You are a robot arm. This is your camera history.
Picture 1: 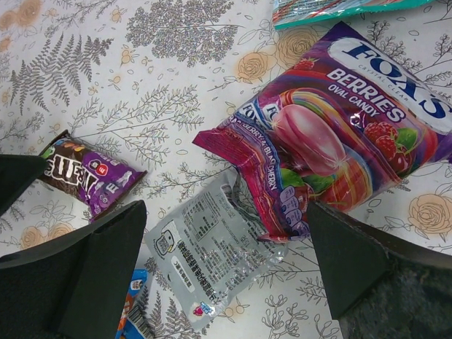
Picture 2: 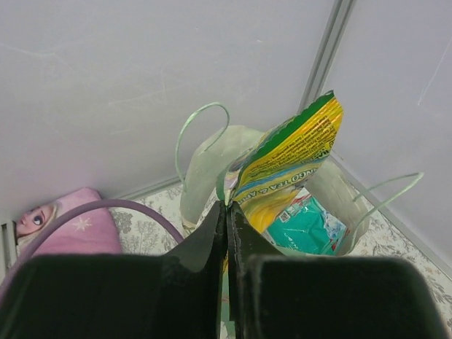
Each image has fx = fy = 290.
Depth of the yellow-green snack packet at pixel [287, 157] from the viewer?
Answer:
132 mm
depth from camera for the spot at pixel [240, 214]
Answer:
119 mm
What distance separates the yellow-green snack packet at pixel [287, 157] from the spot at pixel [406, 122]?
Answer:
554 mm
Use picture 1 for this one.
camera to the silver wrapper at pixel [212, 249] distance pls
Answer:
214 mm
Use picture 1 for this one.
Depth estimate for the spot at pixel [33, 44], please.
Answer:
360 mm
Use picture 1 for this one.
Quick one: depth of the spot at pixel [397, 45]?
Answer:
214 mm
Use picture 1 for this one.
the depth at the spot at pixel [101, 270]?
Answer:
98 mm
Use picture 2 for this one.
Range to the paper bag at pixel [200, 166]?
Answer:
379 mm
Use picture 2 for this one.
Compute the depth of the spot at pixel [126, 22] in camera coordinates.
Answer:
411 mm
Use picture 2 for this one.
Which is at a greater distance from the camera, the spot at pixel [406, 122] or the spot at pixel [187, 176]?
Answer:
The spot at pixel [406, 122]
